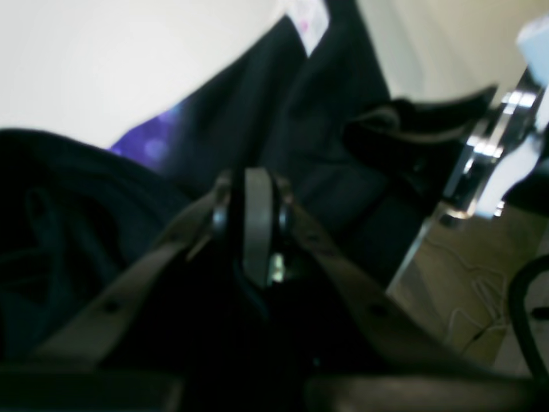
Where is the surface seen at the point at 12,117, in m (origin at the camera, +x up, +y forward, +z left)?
(0.046, 0.149, 0.136)

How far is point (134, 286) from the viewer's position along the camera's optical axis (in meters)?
0.065

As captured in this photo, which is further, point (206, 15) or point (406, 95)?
point (406, 95)

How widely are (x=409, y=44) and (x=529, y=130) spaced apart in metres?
0.179

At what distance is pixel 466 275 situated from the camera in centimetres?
161.6

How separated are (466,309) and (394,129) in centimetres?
167.3

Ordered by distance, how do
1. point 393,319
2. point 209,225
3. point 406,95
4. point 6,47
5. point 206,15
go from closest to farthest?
point 393,319 → point 209,225 → point 6,47 → point 206,15 → point 406,95

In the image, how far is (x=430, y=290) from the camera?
4.869 feet

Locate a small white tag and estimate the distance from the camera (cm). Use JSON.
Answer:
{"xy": [308, 20], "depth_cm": 24.0}

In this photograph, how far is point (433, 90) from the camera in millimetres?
323

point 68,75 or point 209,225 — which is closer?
point 209,225

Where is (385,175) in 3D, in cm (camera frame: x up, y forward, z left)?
(2.2, 23.6, -8.0)

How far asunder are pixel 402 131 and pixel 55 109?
0.213 m

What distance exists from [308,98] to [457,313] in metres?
1.652

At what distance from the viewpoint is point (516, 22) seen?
0.441m

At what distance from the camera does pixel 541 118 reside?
0.620ft

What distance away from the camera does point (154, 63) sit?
19.1cm

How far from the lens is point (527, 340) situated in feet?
0.764
